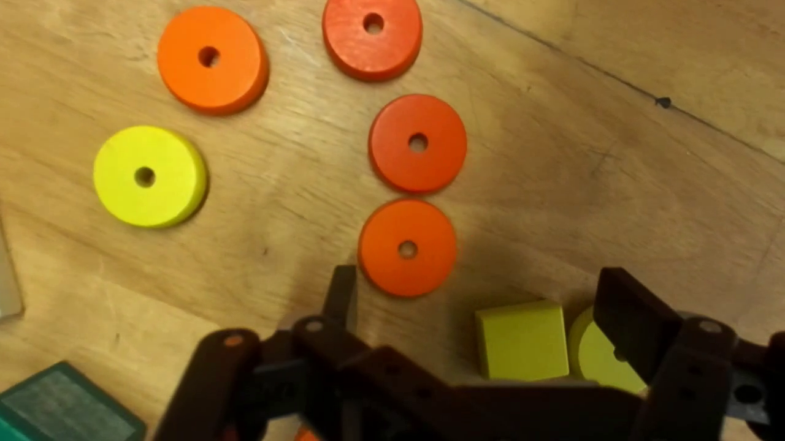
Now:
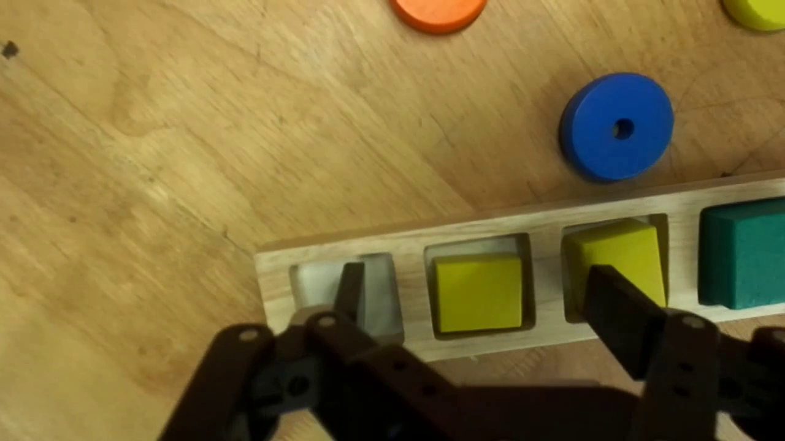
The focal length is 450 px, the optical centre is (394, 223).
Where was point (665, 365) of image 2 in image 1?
on the gripper
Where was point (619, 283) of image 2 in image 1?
on the gripper
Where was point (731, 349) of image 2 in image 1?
on the gripper
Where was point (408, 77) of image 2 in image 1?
out of view
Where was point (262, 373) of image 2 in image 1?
on the gripper
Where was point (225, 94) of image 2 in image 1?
out of view
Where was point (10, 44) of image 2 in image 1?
out of view
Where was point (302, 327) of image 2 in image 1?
on the gripper
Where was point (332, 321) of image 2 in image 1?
on the gripper
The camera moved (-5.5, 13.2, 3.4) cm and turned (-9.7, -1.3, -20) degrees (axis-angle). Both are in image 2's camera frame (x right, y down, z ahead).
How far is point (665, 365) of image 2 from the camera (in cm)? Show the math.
In image 1: it moves with the camera, so can't triangulate
Depth: about 9.2 cm
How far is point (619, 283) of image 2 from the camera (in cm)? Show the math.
In image 1: it moves with the camera, so can't triangulate
Depth: about 14.2 cm
